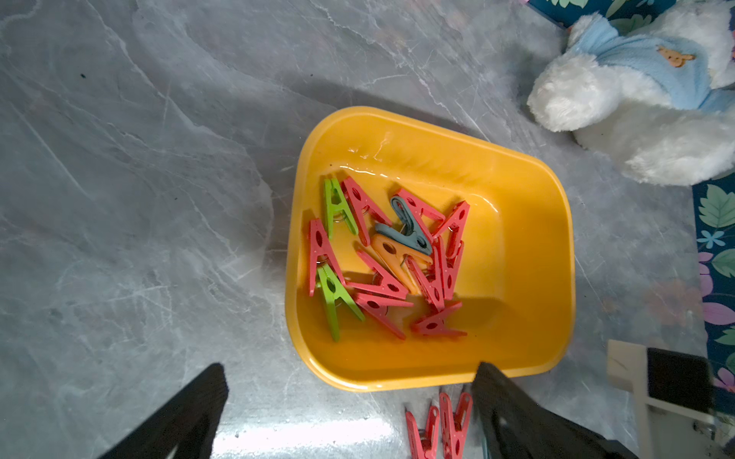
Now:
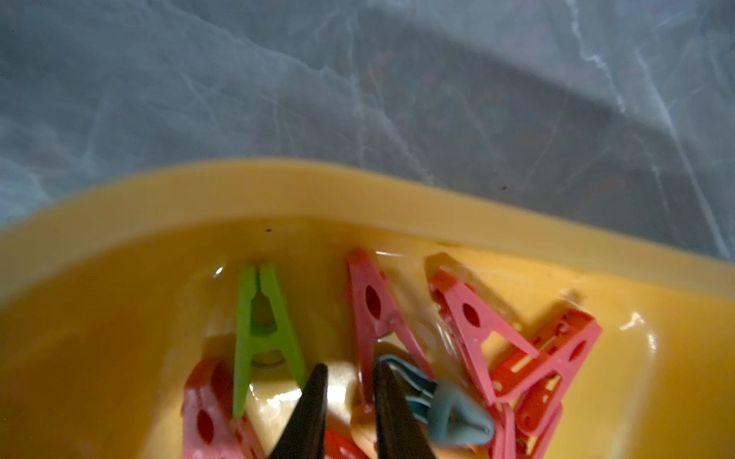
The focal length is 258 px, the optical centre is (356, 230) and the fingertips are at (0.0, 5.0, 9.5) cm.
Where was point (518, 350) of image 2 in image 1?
[438, 220]
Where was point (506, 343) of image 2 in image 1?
[432, 219]
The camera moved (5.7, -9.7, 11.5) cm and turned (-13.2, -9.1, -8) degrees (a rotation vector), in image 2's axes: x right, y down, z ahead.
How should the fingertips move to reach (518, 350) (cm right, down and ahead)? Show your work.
Match in image 1: (438, 220)
Lens distortion: small
Without the rotation = (438, 220) rotated by (13.2, 9.1, 8) degrees = (495, 172)
Parallax in y = 172 − 350 = -178 px
Pixels from centre = 172 − 230 = -58 px
Depth = (focal length × move down − pixels from centre × move ahead) / parallax = (258 × (-9.7) − (-58) × 11.5) / (-178) = (-2502.6 − (-667)) / (-178) = -1835.6 / (-178) = 10.3 cm
Right of the camera ≈ 6.5 cm
Down from the camera ≈ 4.5 cm
From the fingertips = (right, down, depth) − fingertips = (6.5, 4.5, 10.3) − (0.0, 5.0, 9.5) = (6.5, -0.5, 0.8) cm
If I closed now, would that point be between the fingertips? no
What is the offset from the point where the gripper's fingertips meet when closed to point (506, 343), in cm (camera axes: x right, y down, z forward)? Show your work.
Match in image 1: (432, 219)
Lens distortion: small
Without the rotation = (432, 219) rotated by (13.2, 9.1, 8) degrees = (488, 170)
Parallax in y = 170 − 343 = -173 px
Pixels from centre = 170 − 230 = -60 px
Depth = (focal length × move down − pixels from centre × move ahead) / parallax = (258 × (-9.7) − (-60) × 11.5) / (-173) = (-2502.6 − (-690)) / (-173) = -1812.6 / (-173) = 10.5 cm
Right of the camera ≈ 6.2 cm
Down from the camera ≈ 4.3 cm
From the fingertips = (right, down, depth) − fingertips = (6.2, 4.3, 10.5) − (0.0, 5.0, 9.5) = (6.2, -0.7, 1.0) cm
If I closed now, would that point be between the fingertips? no
